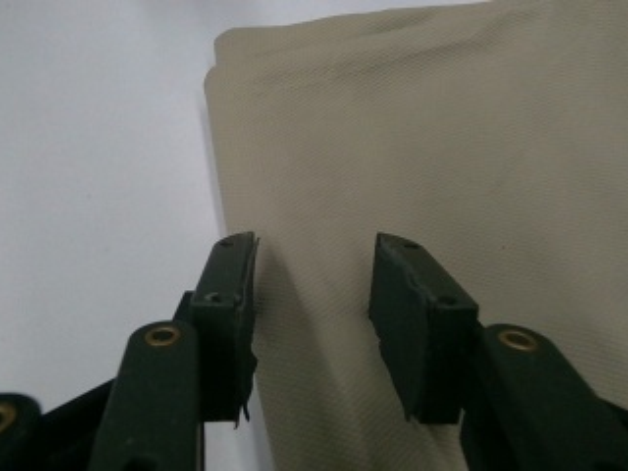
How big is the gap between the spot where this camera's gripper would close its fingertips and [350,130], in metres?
0.04

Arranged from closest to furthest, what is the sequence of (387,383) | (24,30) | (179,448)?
(179,448)
(387,383)
(24,30)

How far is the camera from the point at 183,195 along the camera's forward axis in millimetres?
134

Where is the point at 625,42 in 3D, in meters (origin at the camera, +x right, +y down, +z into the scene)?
(0.095, -0.060, 0.141)

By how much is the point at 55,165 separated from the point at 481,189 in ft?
0.44

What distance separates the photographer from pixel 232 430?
95 millimetres

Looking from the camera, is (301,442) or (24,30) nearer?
(301,442)

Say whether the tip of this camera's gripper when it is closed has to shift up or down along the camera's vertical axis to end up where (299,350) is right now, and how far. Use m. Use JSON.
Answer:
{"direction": "down", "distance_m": 0.018}

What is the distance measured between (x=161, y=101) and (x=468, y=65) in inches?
4.16

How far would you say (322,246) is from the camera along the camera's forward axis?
0.10 metres

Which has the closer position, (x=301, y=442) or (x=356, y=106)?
(x=301, y=442)

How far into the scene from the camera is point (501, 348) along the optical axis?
0.06m

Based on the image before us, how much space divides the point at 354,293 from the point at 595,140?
0.293 feet

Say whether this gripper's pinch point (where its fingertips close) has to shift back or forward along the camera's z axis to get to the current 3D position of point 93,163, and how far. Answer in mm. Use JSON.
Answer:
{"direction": "forward", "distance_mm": 27}

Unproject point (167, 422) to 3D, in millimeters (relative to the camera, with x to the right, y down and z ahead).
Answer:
(-17, 21, 47)

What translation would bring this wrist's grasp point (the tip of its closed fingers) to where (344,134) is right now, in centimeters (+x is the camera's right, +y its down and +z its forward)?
(1.0, -3.4, 0.5)

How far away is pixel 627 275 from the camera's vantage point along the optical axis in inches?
3.83

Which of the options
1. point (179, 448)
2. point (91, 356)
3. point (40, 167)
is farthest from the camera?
point (40, 167)

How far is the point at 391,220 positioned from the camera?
105 millimetres

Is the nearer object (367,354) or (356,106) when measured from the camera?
(367,354)

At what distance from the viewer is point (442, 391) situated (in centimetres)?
7.2

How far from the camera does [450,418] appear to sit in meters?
0.07

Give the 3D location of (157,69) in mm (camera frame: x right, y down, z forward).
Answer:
(-60, -63, 157)

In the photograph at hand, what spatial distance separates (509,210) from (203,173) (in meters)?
0.09

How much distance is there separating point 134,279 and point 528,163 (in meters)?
0.11

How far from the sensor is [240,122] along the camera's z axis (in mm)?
123
